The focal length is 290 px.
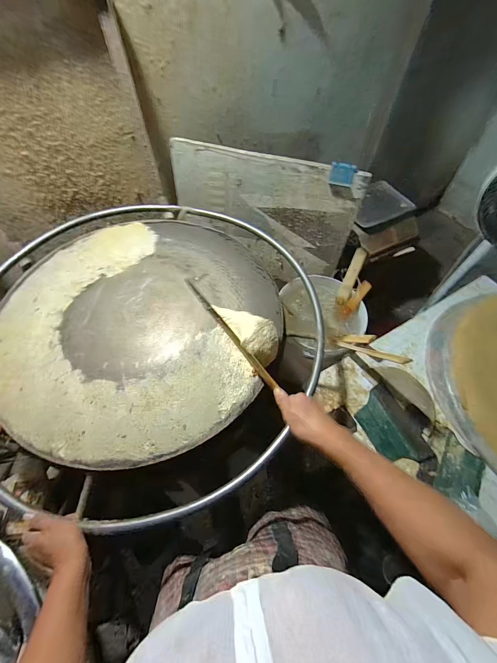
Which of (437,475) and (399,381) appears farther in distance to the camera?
(399,381)

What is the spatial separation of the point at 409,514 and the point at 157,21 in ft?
3.671

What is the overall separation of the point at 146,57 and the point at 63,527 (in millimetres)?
1043

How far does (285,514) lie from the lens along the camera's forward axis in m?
0.676

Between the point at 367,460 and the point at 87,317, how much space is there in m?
0.617

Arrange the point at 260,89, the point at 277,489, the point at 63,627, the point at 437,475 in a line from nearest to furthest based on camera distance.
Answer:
1. the point at 63,627
2. the point at 437,475
3. the point at 260,89
4. the point at 277,489

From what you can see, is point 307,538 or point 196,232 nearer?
point 307,538

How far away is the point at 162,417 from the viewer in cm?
54.8

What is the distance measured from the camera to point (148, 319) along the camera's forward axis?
65.4cm

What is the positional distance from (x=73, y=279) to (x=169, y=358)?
1.075ft

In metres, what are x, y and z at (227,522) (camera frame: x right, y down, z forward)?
(-0.084, 0.762, 1.172)

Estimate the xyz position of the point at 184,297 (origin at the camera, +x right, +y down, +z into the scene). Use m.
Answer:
(-0.151, -0.080, 0.692)

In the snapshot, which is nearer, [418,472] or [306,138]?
[418,472]

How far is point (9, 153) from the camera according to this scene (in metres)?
0.730

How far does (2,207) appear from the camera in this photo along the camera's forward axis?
2.544 ft

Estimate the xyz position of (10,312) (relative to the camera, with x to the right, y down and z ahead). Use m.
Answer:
(-0.530, -0.042, 0.652)

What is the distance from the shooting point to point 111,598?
1019 mm

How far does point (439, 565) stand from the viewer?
31.3 cm

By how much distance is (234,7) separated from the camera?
769 mm

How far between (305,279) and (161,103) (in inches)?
25.54

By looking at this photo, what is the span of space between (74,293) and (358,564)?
121.3 centimetres

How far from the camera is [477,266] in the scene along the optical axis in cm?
102.8

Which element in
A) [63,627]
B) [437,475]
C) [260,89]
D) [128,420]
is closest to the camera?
[63,627]
